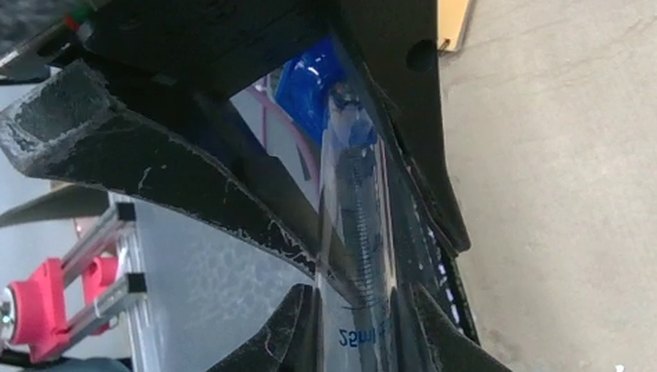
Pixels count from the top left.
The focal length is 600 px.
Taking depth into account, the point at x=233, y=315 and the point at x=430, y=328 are 59.4 centimeters apart.
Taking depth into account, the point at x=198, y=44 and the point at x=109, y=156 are 3.4 centimeters apart.
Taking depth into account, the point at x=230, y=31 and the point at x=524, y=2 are 34.2 centimeters apart.
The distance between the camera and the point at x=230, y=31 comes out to 13.5 centimeters.
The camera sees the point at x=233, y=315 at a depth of 67.3 centimeters.
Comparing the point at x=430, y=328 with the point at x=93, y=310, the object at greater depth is the point at x=93, y=310.
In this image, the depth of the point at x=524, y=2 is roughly 42.3 centimeters.
